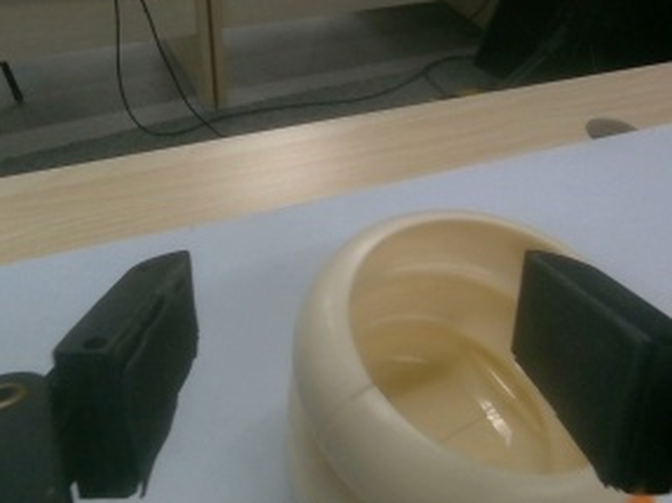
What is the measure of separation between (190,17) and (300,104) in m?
0.422

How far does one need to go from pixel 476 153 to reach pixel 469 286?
23.5cm

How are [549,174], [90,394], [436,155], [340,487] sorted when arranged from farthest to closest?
[436,155] → [549,174] → [340,487] → [90,394]

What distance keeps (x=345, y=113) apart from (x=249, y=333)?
140.8 cm

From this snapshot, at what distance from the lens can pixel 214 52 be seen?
1358mm

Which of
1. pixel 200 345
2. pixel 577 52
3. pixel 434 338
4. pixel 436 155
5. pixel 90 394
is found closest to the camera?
pixel 90 394

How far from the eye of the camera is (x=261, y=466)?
200 mm

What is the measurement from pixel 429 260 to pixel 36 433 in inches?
5.49

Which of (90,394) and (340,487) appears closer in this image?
(90,394)

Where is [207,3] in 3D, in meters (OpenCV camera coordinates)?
(-0.324, -0.623, 1.255)

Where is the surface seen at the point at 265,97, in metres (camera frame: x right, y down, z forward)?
(-0.220, -0.481, 1.572)

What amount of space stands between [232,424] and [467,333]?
0.336 ft

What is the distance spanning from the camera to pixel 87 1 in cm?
110.0

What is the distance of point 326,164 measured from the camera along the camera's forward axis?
362 mm

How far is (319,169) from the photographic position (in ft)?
1.173

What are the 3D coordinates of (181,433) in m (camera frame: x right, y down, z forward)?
(-0.064, 0.075, 0.205)

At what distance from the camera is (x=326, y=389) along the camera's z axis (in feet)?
0.413

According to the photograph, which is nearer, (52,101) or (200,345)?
(200,345)

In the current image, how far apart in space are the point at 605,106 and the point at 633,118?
0.081 feet

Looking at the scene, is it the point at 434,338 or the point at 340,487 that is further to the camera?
the point at 434,338

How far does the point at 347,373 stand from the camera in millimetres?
124

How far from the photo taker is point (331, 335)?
0.132m

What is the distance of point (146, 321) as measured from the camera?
76 millimetres
